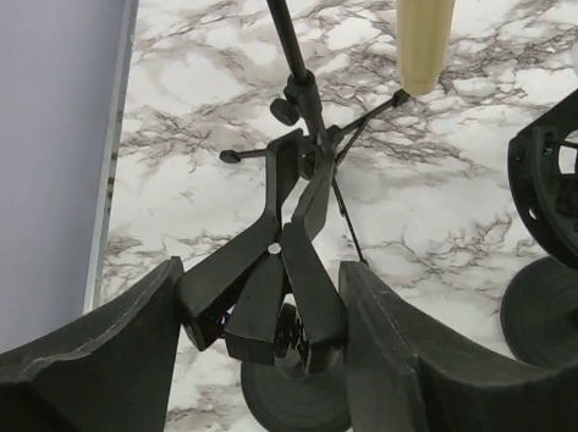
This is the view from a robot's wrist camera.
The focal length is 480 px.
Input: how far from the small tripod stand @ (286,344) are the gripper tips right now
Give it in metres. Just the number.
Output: 0.023
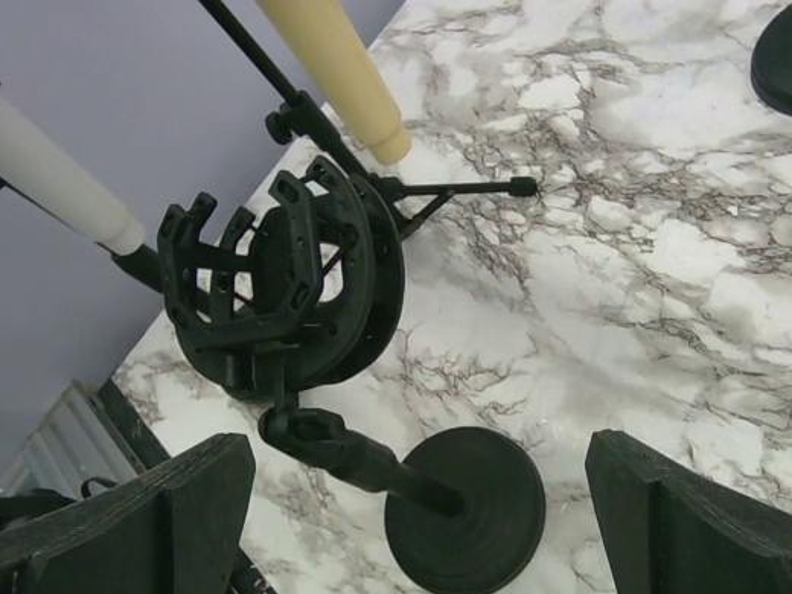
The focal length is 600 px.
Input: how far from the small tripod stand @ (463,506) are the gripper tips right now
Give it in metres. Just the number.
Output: 0.238
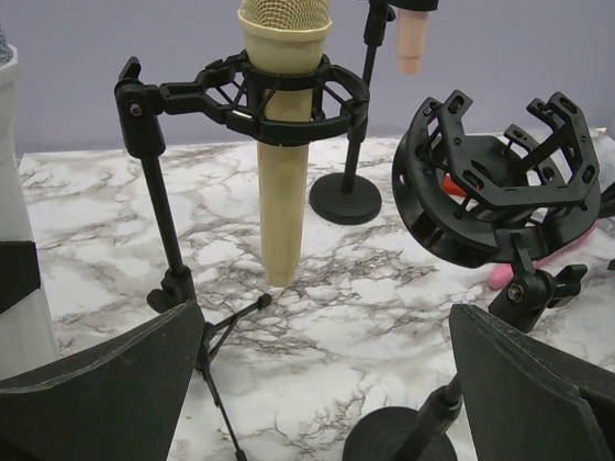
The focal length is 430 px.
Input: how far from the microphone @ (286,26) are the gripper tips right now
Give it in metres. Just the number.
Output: 0.153
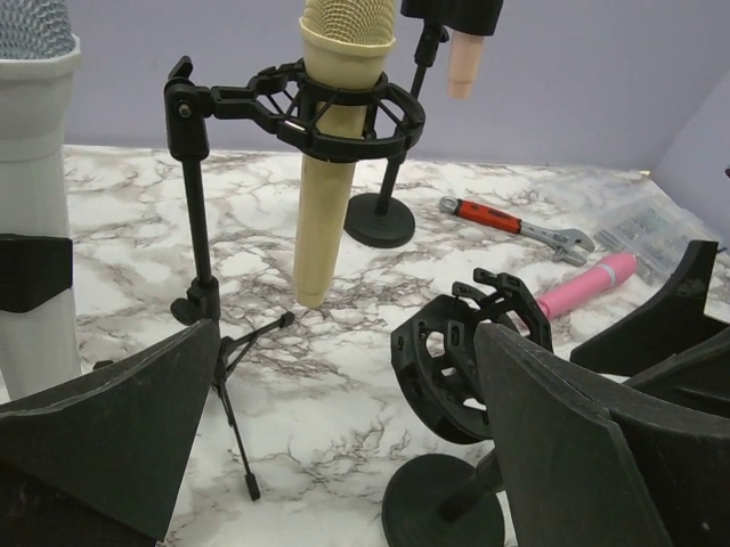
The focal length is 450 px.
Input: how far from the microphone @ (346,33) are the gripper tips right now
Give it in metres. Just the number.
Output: 0.150
